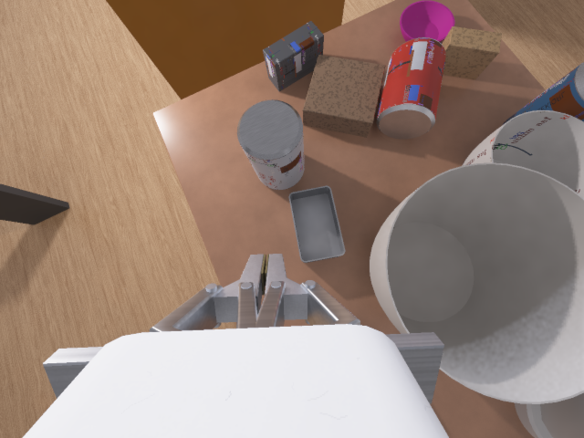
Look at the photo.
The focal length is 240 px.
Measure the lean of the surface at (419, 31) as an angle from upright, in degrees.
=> Approx. 90 degrees.
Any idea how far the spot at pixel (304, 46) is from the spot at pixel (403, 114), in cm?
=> Approx. 17.5 cm.
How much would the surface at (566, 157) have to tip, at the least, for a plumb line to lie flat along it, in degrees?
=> Approx. 5 degrees.
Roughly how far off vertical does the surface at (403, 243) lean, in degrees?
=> Approx. 90 degrees.
